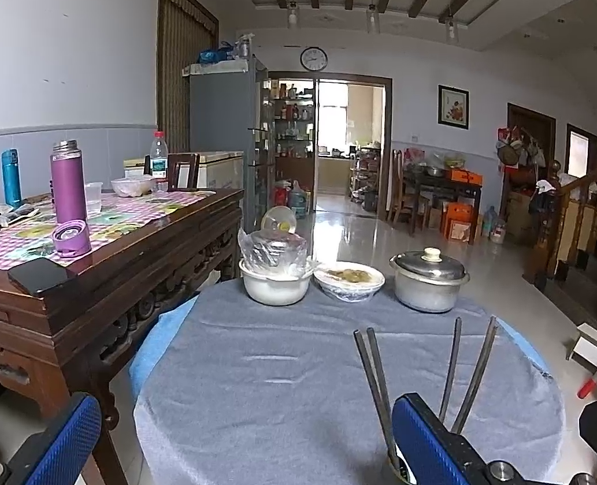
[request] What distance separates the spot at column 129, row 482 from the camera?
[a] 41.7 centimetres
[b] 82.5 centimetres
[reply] b
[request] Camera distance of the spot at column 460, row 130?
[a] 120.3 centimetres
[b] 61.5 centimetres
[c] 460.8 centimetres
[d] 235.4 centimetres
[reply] c
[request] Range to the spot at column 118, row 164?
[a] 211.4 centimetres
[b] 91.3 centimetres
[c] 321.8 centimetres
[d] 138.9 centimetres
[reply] a
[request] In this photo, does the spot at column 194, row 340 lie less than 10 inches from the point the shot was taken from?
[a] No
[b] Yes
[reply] a
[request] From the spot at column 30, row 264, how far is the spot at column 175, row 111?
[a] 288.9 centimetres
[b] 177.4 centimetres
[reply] a
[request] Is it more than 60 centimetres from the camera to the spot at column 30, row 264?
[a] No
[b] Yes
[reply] a
